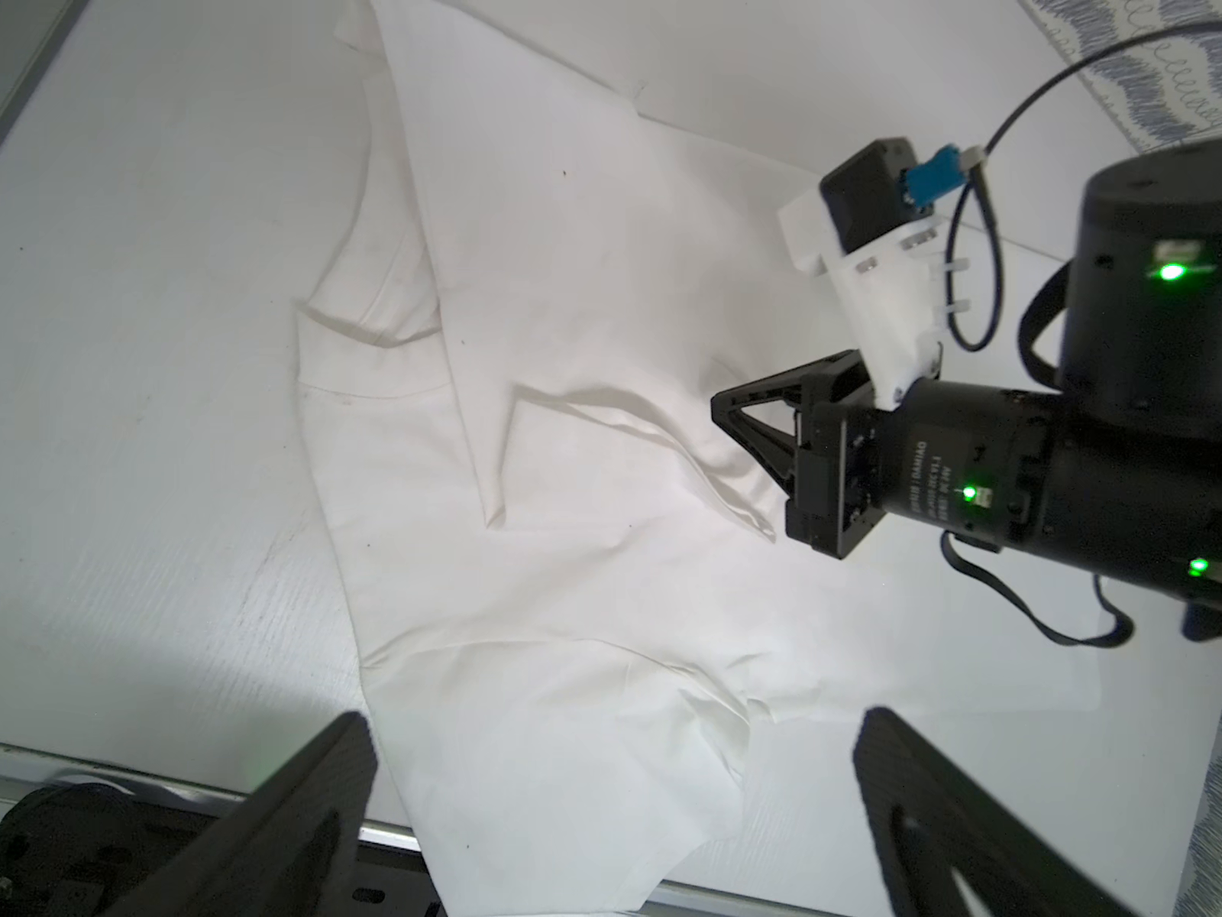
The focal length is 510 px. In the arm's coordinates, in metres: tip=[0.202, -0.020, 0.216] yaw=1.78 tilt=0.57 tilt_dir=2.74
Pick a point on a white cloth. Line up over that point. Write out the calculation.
White cloth: at (582, 641)
Going straight down, the gripper lands at: (489, 540)
Error right in the image ≈ 0.055 m
Error up in the image ≈ -0.061 m
Image right, in the arm's axes = (cos(yaw), sin(yaw)) = (cos(1.78), sin(1.78)) = (-0.208, 0.978)
Image up, in the arm's axes = (-sin(yaw), cos(yaw)) = (-0.978, -0.208)
Move = error right × image right + error up × image up = 0.055 × (-0.208, 0.978) + (-0.061) × (-0.978, -0.208) = (0.048, 0.066) m
New position = tip + move = (0.202, -0.020) + (0.048, 0.066) = (0.250, 0.046) m
Distance to move = √(0.048² + 0.066²) = 0.082 m
Lined up before moving (within 0.02 m)? 0.082 ≥ 0.02, so no
